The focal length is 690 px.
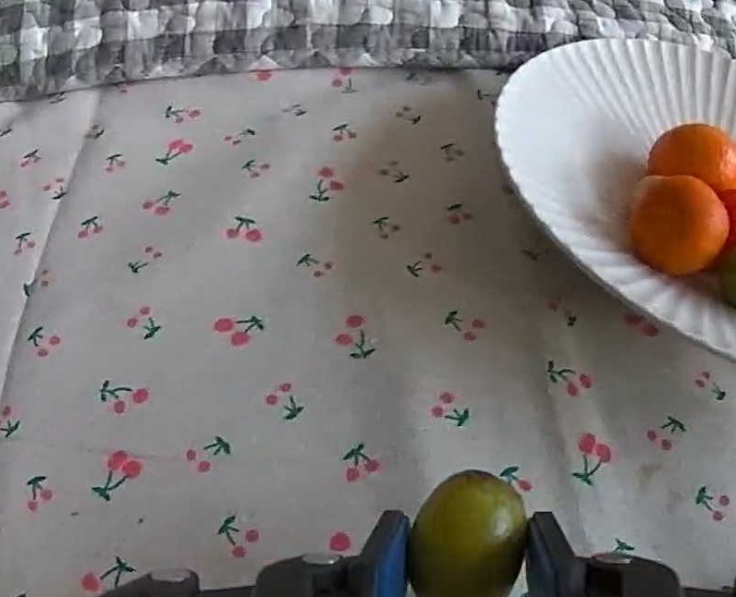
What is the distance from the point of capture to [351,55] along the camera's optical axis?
13.19 inches

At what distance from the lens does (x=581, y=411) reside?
221 mm

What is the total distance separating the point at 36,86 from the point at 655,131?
1.042ft

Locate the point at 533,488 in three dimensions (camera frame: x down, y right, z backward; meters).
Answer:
(0.059, 0.050, -0.203)

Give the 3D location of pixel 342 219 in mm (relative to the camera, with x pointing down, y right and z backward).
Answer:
(-32, -11, -279)

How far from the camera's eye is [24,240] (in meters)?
0.268

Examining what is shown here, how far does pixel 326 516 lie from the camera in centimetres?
19.8

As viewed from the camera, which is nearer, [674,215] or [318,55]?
[674,215]

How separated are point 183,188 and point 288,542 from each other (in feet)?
0.534

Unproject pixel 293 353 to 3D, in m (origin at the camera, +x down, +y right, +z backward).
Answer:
(0.019, -0.026, -0.236)

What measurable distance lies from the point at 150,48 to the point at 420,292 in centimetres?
19.9

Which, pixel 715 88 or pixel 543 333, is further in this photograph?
pixel 715 88

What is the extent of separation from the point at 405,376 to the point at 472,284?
4.8 cm

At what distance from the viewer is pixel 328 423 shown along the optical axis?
21.8cm

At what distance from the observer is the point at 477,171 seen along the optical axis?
0.297m

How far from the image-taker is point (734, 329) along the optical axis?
0.211 meters

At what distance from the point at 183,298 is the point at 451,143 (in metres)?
0.140

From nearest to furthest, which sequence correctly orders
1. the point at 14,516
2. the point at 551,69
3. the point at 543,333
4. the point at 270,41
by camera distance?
1. the point at 14,516
2. the point at 543,333
3. the point at 551,69
4. the point at 270,41

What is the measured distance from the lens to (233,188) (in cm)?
28.5

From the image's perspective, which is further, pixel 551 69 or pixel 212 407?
pixel 551 69

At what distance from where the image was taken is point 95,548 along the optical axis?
0.188 meters

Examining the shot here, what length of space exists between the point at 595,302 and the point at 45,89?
29.3 centimetres

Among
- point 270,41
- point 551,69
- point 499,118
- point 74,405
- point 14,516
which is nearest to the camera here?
point 14,516
